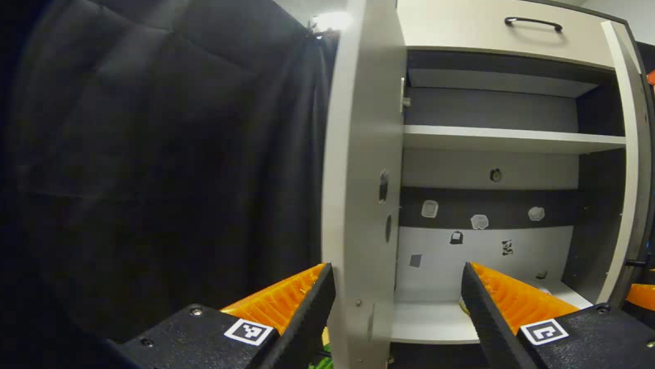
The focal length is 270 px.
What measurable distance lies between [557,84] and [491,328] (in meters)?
0.645

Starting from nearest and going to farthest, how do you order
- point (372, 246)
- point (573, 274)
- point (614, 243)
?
point (372, 246) < point (614, 243) < point (573, 274)

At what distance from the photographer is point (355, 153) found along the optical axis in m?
0.169

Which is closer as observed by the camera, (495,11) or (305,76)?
(495,11)

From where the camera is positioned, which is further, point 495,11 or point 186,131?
point 186,131

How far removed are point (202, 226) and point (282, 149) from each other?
0.390m

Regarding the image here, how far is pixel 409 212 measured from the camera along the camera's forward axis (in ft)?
2.159

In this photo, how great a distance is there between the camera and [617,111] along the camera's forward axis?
0.909ft

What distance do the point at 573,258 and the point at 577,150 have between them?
35.6 cm

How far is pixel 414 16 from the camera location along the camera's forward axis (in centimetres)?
36.5

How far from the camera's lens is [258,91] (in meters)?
0.752

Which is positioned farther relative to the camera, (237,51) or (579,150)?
(237,51)

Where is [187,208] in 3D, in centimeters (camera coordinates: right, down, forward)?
(-35.1, 7.7, 58.7)

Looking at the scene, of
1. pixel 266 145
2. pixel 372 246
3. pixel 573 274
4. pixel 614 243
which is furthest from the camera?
pixel 266 145

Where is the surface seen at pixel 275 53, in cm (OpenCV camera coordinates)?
(-20.4, -48.3, 78.5)

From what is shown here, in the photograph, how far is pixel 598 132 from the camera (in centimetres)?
36.2

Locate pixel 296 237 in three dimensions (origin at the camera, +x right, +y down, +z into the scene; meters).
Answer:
(-0.112, 0.200, 0.878)

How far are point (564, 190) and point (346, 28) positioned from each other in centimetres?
70.8

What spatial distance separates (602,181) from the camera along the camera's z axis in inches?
14.24

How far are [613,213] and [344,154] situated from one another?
2.045 feet

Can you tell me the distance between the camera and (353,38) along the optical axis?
0.151 meters

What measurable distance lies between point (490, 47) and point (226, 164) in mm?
682

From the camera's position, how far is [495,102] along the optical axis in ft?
1.786
